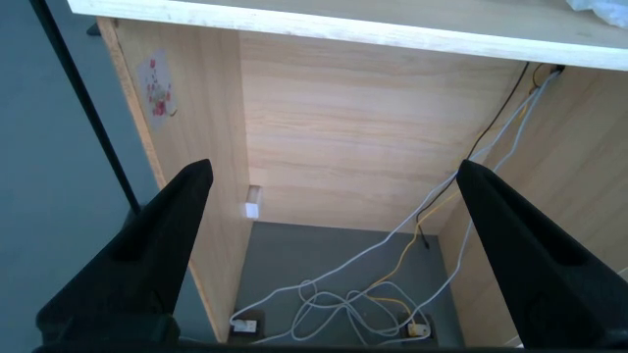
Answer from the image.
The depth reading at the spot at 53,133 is 1488 millimeters.
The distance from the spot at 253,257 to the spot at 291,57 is 741 millimeters.
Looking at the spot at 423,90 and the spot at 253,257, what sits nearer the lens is the spot at 423,90.
